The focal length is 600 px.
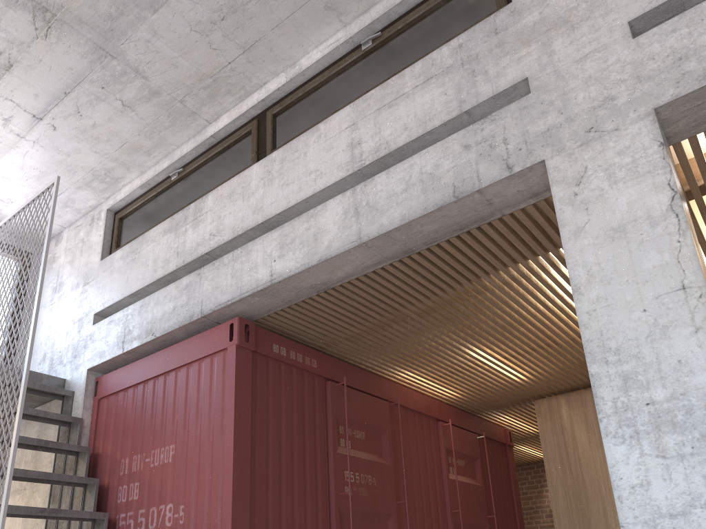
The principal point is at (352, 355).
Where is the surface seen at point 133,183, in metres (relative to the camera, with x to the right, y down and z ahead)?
(-2.15, -1.69, 5.93)

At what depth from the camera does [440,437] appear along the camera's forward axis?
258 inches

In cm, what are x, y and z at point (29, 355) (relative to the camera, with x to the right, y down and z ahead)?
(-213, 0, 398)

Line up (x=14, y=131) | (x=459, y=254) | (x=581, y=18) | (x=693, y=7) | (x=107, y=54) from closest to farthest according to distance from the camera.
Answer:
(x=693, y=7) < (x=581, y=18) < (x=459, y=254) < (x=107, y=54) < (x=14, y=131)

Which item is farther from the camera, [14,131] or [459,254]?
[14,131]

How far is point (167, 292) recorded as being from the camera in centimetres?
500

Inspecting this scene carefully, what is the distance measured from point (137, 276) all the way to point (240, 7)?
7.76ft

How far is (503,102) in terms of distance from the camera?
347 cm

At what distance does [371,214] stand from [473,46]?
1152 mm

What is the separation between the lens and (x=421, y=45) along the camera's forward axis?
4.05 metres

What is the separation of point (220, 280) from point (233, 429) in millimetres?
1162

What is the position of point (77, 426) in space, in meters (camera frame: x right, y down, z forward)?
(-2.43, 0.62, 5.33)

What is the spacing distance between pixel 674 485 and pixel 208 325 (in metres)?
3.47

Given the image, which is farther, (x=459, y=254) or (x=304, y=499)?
(x=304, y=499)

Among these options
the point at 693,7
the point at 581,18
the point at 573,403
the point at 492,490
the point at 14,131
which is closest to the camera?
the point at 693,7

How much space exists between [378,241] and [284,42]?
6.45 feet

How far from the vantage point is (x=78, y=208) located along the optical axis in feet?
20.7

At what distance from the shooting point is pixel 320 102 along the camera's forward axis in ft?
15.0

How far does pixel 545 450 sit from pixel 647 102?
450cm

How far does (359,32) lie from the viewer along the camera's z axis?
437 cm

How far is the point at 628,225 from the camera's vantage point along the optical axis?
2.73 m

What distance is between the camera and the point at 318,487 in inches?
188

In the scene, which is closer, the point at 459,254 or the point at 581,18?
the point at 581,18
